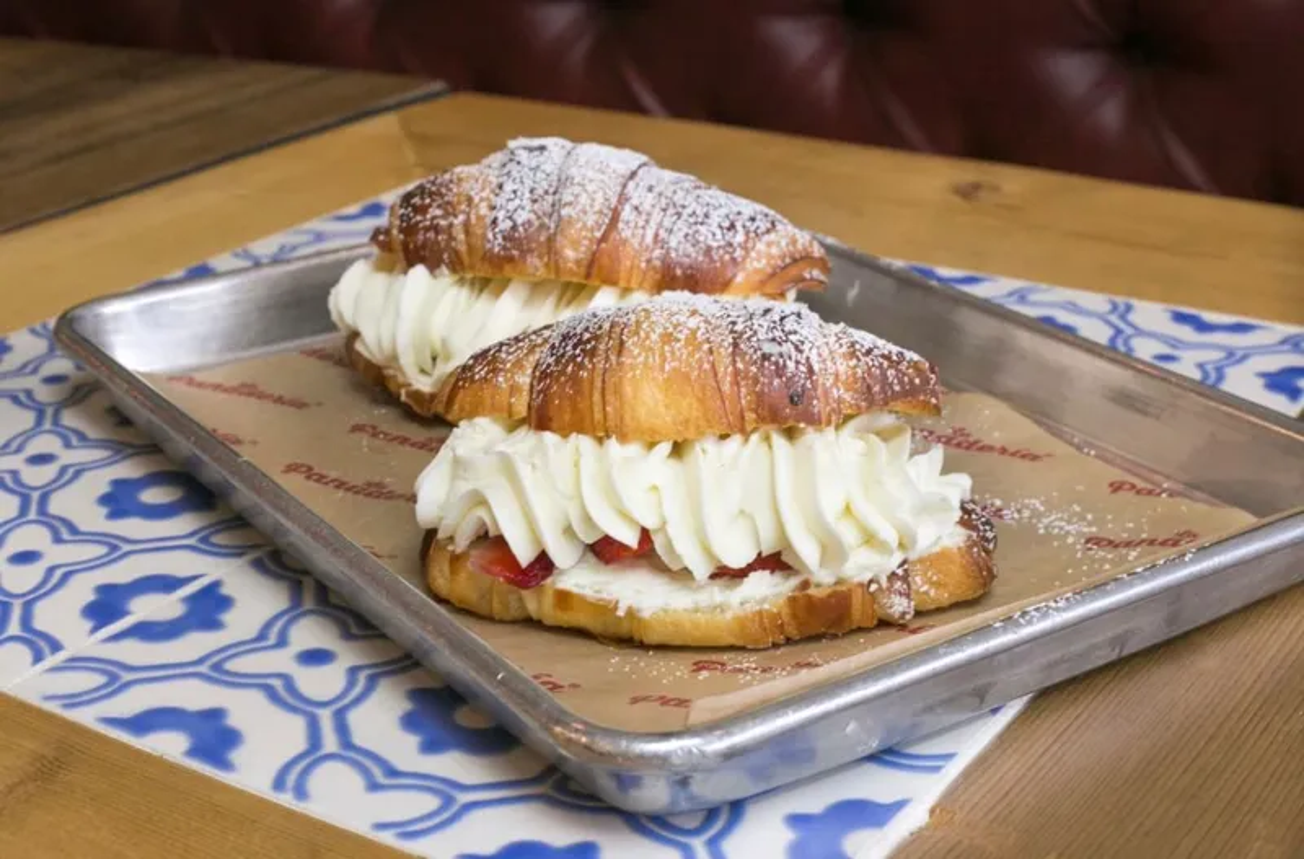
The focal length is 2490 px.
- max dimension of the piped whipped cream swirl at [700, 497]: 0.140 m
- longest side of the bread at [731, 626]: 0.137 m
- the croissant sandwich at [700, 478] distance from lens: 0.645 m
